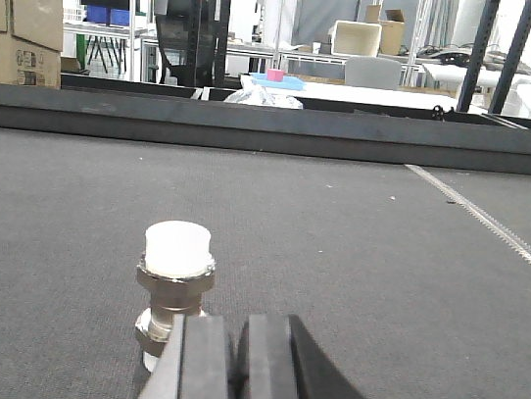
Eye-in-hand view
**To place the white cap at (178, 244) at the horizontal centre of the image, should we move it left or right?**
Right.

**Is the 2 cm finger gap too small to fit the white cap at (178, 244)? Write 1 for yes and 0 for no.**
1

